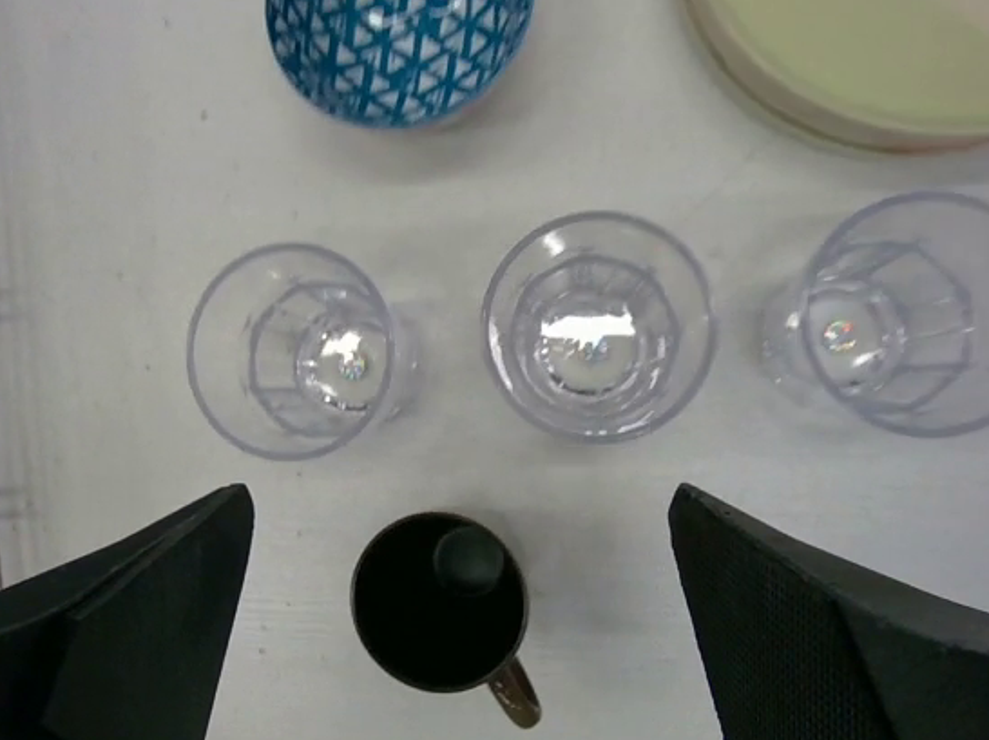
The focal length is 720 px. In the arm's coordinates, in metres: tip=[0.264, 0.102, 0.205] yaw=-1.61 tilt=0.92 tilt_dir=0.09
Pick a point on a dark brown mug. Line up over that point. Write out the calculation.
Dark brown mug: pixel (441, 628)
Going straight down, the gripper lands at: (526, 451)
Error right in the image ≈ -0.032 m
Error up in the image ≈ -0.074 m
Image right, in the arm's axes = (cos(yaw), sin(yaw)) = (cos(-1.61), sin(-1.61)) = (-0.039, -0.999)
Image up, in the arm's axes = (-sin(yaw), cos(yaw)) = (0.999, -0.039)
Move = error right × image right + error up × image up = -0.032 × (-0.039, -0.999) + (-0.074) × (0.999, -0.039) = (-0.073, 0.035) m
Target = tip + move = (0.264, 0.102) + (-0.073, 0.035) = (0.191, 0.137) m
Length of the move = √((-0.073)² + 0.035²) = 0.081 m
Lined up already (within 0.02 m)? 0.081 ≥ 0.02, so no
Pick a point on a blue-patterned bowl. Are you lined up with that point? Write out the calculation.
Blue-patterned bowl: pixel (388, 40)
Going straight down, the gripper lands at: (526, 451)
Error right in the image ≈ -0.066 m
Error up in the image ≈ 0.200 m
Image right, in the arm's axes = (cos(yaw), sin(yaw)) = (cos(-1.61), sin(-1.61)) = (-0.039, -0.999)
Image up, in the arm's axes = (-sin(yaw), cos(yaw)) = (0.999, -0.039)
Move = error right × image right + error up × image up = -0.066 × (-0.039, -0.999) + 0.200 × (0.999, -0.039) = (0.202, 0.058) m
Target = tip + move = (0.264, 0.102) + (0.202, 0.058) = (0.466, 0.160) m
Length of the move = √(0.202² + 0.058²) = 0.210 m
Lined up (within 0.02 m)? 0.210 ≥ 0.02, so no
